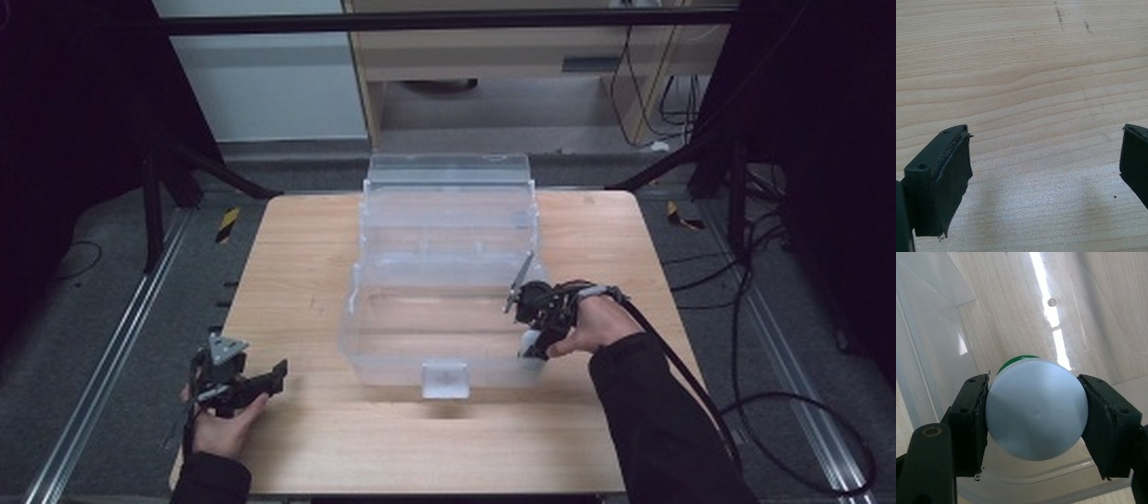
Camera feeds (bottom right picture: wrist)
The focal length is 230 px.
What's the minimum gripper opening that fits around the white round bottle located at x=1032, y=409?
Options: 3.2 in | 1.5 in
1.5 in
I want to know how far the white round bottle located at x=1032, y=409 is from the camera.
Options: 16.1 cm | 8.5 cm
8.5 cm
